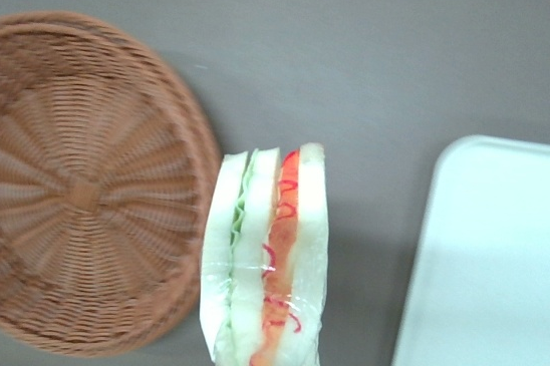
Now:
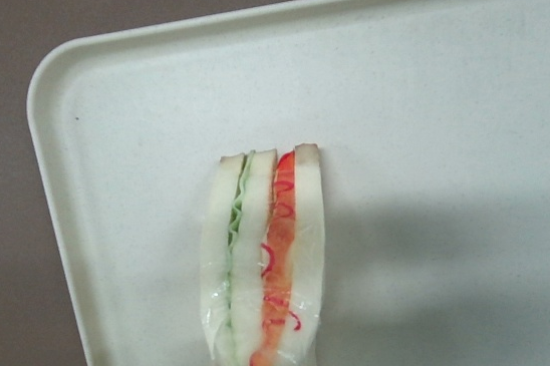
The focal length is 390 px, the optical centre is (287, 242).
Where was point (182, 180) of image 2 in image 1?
[503, 221]
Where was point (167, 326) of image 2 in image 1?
[457, 297]
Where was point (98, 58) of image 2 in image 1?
[487, 144]
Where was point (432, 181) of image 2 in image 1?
out of view
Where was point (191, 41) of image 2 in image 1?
[542, 151]
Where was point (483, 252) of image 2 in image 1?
out of view
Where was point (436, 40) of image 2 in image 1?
out of view
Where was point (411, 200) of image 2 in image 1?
out of view
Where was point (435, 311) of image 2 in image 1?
out of view
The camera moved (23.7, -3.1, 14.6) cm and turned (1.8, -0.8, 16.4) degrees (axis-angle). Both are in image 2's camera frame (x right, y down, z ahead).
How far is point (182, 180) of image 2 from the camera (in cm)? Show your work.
Same point in image 1: (503, 221)
Lens distortion: small
With the camera's turn undone = (503, 221) rotated by (-1.8, 0.8, -16.4) degrees = (496, 172)
Parallax in x = 496 - 182 = 314 px
Pixels from centre = 496 - 287 = 209 px
Depth = (focal length · move right - pixels from centre · move ahead) / parallax = (390 · 23.7 - 209 · 14.6) / 314 = (9243 - 3051.4) / 314 = 6191.6 / 314 = 19.7 cm
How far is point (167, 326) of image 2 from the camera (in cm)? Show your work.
Same point in image 1: (457, 297)
Lens distortion: small
With the camera's turn undone = (457, 297) rotated by (-1.8, 0.8, -16.4) degrees = (474, 258)
Parallax in x = 474 - 167 = 307 px
Pixels from centre = 474 - 287 = 187 px
Depth = (focal length · move right - pixels from centre · move ahead) / parallax = (390 · 23.7 - 187 · 14.6) / 307 = (9243 - 2730.2) / 307 = 6512.8 / 307 = 21.2 cm
